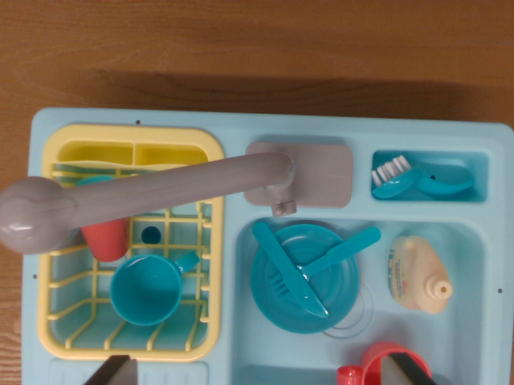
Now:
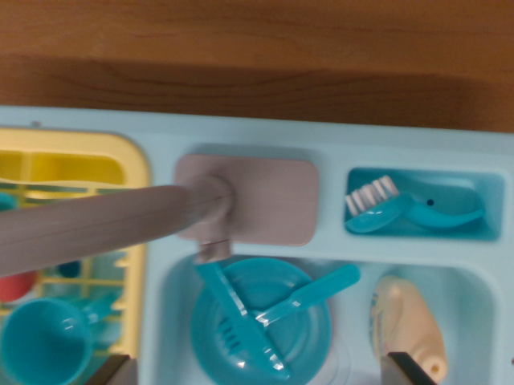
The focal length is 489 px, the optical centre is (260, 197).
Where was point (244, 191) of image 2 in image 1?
[299, 168]
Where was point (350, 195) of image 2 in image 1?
[375, 170]
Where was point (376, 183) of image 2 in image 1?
[395, 160]
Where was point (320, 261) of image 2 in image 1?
[348, 226]
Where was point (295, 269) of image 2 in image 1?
[330, 232]
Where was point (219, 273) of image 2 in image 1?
[272, 236]
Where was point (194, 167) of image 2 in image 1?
[261, 151]
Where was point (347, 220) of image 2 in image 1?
[373, 189]
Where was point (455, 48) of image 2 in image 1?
[447, 58]
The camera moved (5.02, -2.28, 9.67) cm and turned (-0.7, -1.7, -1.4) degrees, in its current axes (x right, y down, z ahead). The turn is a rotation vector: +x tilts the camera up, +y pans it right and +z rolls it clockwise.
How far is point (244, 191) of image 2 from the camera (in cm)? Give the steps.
In image 1: (299, 168)
Lens distortion: small
With the camera's turn undone = (299, 168) rotated by (0.7, 1.7, 1.4) degrees = (314, 163)
Shift in x = 314 − 244 = 70 px
Pixels from centre = 314 − 260 = 54 px
Depth = (focal length × move right − pixels from centre × move ahead) / shift = (489 × 5.02 − 54 × 9.67) / 70 = (2454.78 − 522.18) / 70 = 1932.6 / 70 = 27.6 cm
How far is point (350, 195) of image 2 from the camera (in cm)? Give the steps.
In image 1: (375, 170)
Lens distortion: small
With the camera's turn undone = (375, 170) rotated by (0.7, 1.7, 1.4) degrees = (391, 167)
Shift in x = 391 − 350 = 41 px
Pixels from centre = 391 − 260 = 131 px
Depth = (focal length × move right − pixels from centre × move ahead) / shift = (489 × 5.02 − 131 × 9.67) / 41 = (2454.78 − 1266.77) / 41 = 1188.01 / 41 = 29.0 cm
